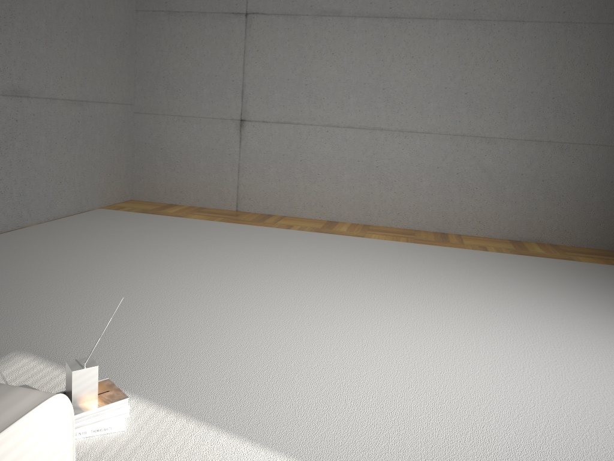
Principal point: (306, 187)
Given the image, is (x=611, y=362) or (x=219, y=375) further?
(x=611, y=362)

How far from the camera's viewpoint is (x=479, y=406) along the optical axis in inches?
88.9

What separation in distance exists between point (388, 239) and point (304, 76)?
6.86ft

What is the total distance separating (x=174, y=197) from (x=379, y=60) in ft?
9.72

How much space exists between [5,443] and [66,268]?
296 cm

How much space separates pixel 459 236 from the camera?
228 inches

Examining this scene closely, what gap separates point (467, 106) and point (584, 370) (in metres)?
3.56

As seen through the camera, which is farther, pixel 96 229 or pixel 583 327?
pixel 96 229

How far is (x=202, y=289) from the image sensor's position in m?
3.51

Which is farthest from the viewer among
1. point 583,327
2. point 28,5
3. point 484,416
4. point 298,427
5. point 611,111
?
point 611,111

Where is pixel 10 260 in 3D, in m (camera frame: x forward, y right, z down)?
(3.85, -2.15, 0.52)

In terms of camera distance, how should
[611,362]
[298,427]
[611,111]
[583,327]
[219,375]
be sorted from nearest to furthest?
[298,427], [219,375], [611,362], [583,327], [611,111]

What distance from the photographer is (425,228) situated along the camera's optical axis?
19.6 ft

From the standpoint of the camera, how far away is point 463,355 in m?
2.76

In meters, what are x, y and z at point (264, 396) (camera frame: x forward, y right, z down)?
(2.22, -0.18, 0.87)

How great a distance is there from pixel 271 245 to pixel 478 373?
2570 mm

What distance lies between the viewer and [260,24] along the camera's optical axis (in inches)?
240

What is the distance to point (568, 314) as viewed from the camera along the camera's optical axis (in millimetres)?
3497

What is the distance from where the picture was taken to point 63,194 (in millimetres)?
5390

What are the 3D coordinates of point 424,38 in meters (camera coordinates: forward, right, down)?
(5.74, 1.27, -1.61)

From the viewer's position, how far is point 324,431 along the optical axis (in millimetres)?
1995

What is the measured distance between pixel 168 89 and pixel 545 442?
5.54 m
